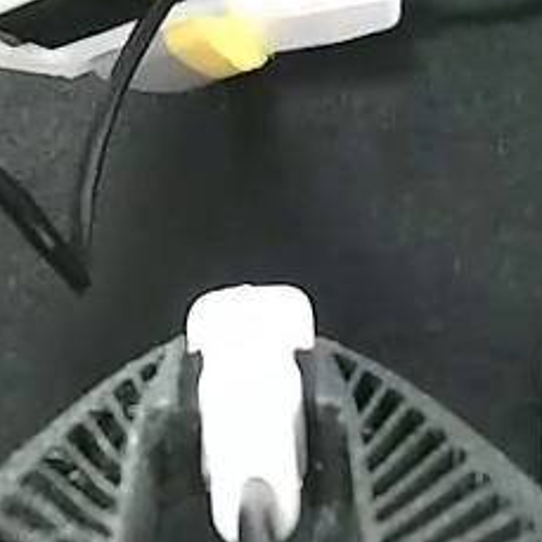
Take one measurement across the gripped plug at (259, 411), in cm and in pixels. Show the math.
Actual span ≈ 1.2 cm
Opposite edges: (201, 417), (304, 407)
Span in pixels = √((304 - 201)² + (417 - 407)²) = 103 px
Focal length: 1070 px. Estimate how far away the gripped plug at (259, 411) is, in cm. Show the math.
Distance = focal length × actual span / span in pixels = 1070 × 1.2 / 103 = 12.5 cm
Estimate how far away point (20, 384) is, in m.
0.238
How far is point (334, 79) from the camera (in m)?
0.268
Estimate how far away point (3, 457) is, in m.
0.232
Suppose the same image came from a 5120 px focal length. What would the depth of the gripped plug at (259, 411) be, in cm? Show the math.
Distance = focal length × actual span / span in pixels = 5120 × 1.2 / 103 = 59.7 cm
